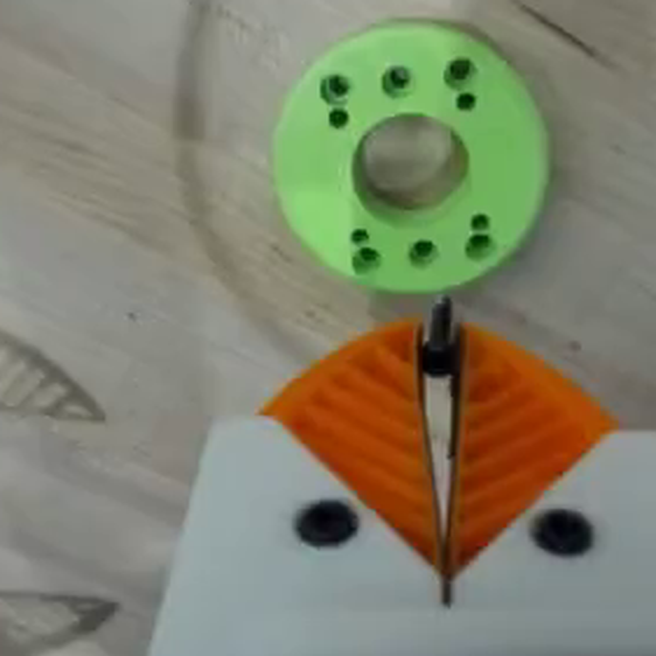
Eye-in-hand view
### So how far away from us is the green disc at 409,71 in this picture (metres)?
0.266

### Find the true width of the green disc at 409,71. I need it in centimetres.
8.7

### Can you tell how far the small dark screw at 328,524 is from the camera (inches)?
5.7

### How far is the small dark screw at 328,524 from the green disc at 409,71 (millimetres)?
163

